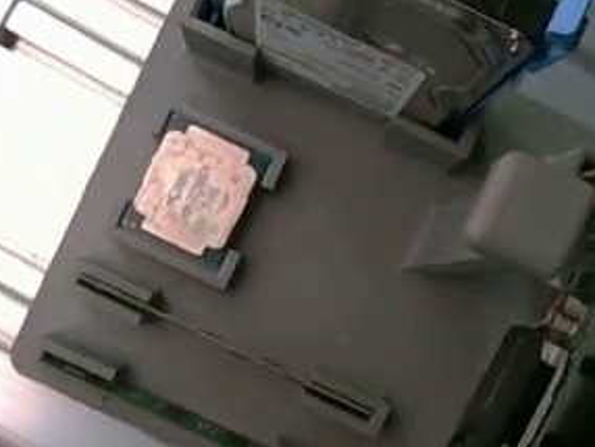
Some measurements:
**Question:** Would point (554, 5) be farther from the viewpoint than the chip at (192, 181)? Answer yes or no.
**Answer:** No.

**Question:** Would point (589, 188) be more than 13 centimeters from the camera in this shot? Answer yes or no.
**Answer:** Yes.

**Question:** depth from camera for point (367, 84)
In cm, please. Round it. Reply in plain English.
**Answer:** The estimated depth of point (367, 84) from the camera is 31 centimeters.

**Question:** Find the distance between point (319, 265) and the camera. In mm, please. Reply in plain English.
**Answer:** From the lens, point (319, 265) is about 361 millimeters away.

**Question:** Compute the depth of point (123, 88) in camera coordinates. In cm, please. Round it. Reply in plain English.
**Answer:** The camera sees point (123, 88) at a depth of 37 centimeters.

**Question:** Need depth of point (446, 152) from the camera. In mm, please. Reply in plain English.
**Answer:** From the viewpoint of this photo, point (446, 152) is 334 millimeters away.

